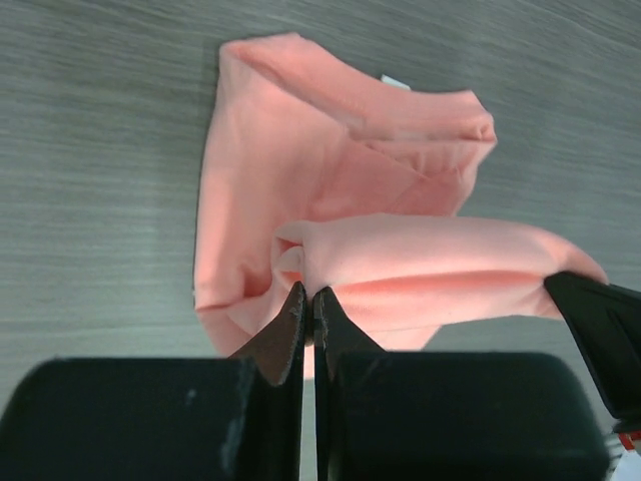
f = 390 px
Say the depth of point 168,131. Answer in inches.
Looks like 9.4in.

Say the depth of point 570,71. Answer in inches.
Looks like 13.2in.

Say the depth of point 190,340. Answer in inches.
Looks like 11.6in.

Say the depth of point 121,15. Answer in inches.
Looks like 8.3in.

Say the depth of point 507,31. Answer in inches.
Looks like 11.8in.

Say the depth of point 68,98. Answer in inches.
Looks like 8.4in.

